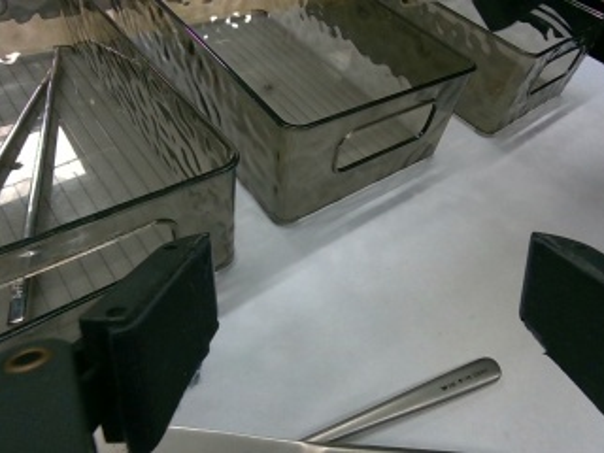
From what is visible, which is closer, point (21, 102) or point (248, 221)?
point (248, 221)

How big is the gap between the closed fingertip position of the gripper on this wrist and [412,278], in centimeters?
13.9

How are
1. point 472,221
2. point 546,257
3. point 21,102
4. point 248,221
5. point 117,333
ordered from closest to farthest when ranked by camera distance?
point 117,333
point 546,257
point 248,221
point 472,221
point 21,102

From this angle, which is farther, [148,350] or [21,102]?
[21,102]

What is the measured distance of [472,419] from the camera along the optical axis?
0.627 ft

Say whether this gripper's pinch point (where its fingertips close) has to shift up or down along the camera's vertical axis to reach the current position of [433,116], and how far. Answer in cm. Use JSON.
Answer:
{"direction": "up", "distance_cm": 8.2}

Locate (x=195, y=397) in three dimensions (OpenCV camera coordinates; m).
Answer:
(-0.047, 0.077, 0.188)

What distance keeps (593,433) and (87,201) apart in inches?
11.87

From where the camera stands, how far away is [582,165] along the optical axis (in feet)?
1.092

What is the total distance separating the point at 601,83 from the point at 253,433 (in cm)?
51.1

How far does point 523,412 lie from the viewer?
19.5cm

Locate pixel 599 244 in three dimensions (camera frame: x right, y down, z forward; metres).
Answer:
(0.213, 0.013, 0.275)

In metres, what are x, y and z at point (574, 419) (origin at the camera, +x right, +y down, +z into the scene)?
(0.139, 0.099, 0.195)

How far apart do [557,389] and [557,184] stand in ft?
0.583

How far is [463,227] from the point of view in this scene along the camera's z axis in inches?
10.68

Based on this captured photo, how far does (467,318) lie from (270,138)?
0.486 ft

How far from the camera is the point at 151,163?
0.275 metres

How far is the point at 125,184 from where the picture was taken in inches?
10.32

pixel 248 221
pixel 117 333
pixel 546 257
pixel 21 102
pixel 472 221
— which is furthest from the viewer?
pixel 21 102

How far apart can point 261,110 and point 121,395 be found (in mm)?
166

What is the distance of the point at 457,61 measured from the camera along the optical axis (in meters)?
0.268

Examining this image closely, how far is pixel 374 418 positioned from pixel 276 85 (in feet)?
0.880

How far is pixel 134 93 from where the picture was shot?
0.264m

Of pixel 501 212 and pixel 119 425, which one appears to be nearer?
pixel 119 425

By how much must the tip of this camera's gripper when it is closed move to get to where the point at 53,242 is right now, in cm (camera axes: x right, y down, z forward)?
(-10.3, -0.2, 3.4)

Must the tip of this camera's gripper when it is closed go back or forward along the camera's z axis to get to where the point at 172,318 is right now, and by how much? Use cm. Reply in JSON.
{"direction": "back", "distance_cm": 3.6}

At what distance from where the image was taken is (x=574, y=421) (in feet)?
0.639
